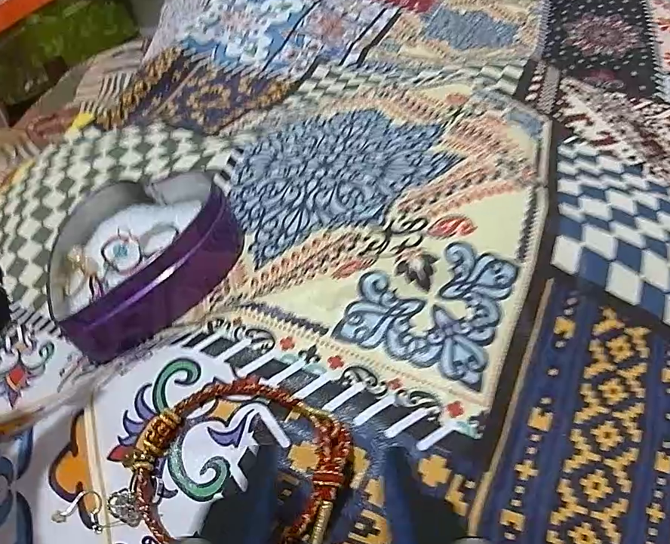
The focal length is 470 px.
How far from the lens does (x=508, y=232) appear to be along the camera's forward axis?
16.7 centimetres

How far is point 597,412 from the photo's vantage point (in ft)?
0.438

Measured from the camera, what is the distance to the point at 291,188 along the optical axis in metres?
0.237

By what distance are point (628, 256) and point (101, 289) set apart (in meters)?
0.226

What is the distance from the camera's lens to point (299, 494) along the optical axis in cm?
11.7

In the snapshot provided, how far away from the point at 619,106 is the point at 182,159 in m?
0.375

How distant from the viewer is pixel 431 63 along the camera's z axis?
1.394 ft

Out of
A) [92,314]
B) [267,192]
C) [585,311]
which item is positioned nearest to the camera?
[585,311]

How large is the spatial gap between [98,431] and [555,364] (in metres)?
0.158

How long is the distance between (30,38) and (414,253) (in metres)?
1.577

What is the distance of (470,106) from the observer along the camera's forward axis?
0.256 m

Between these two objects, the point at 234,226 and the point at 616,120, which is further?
the point at 616,120

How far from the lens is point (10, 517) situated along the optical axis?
0.115 metres

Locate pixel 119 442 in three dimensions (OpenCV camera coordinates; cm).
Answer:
(-7.1, 5.4, 13.3)

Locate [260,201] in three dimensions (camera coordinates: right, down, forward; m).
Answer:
(-0.038, -0.037, 0.240)

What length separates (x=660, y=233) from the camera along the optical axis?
0.579 ft

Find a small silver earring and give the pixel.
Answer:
(117, 507)

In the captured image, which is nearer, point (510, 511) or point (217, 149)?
point (510, 511)
